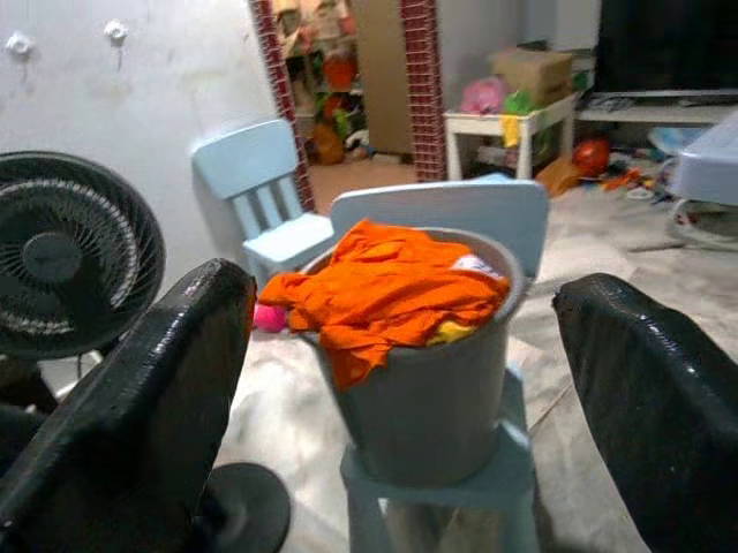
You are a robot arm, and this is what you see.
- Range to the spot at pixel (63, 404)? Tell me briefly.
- The camera is 60 mm from the spot at pixel (63, 404).
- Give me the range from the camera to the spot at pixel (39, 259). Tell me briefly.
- Looks like 546 mm.
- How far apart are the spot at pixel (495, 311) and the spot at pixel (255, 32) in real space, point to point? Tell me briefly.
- Looks like 1296 mm.
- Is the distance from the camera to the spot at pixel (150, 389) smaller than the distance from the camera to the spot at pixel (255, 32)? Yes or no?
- Yes
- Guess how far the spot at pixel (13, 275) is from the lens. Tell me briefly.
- Depth: 543 mm.
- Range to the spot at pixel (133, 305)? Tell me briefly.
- It's roughly 606 mm from the lens.
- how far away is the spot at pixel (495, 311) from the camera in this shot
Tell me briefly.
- It's about 523 mm away.
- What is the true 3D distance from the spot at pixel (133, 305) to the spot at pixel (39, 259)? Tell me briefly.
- Around 116 mm.
